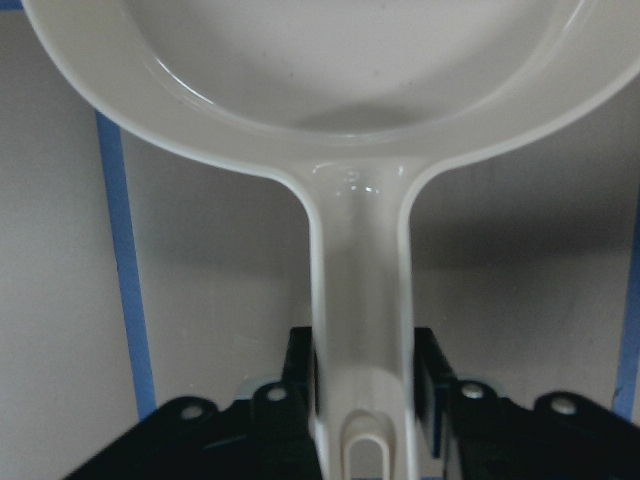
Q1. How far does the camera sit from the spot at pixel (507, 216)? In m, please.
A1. 0.216 m

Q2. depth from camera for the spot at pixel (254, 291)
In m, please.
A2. 0.226 m

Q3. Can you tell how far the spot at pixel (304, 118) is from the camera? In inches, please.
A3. 7.8 in

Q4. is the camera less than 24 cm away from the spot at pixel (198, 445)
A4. yes

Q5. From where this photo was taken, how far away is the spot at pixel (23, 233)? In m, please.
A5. 0.222 m

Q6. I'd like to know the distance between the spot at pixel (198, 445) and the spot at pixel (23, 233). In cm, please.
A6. 17.5 cm

